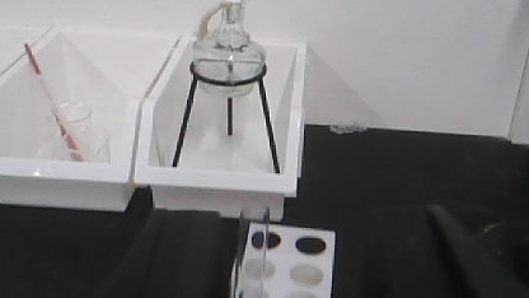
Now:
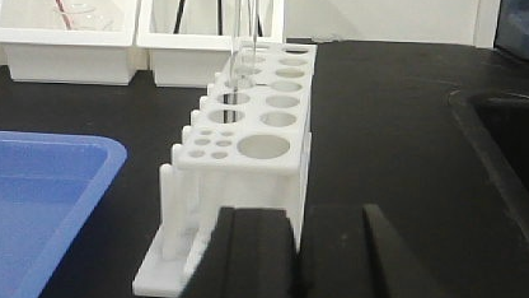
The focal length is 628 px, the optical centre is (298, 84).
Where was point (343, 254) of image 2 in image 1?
on the gripper
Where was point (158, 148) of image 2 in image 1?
out of view
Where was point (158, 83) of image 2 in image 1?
[157, 207]
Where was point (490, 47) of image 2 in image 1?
[527, 144]
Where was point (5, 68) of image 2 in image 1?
out of view
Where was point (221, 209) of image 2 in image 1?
out of view
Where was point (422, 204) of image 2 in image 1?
out of view
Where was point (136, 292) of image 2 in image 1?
out of view
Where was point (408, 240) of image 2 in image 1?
out of view
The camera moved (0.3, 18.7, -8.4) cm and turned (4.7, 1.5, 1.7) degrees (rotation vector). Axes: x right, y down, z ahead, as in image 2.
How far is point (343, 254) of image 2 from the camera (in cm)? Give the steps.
Same point in image 1: it moves with the camera, so can't triangulate
Estimated depth ~ 10.0 cm
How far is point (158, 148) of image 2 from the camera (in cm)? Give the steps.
Same point in image 1: out of view, so can't triangulate
Estimated depth ~ 56.8 cm
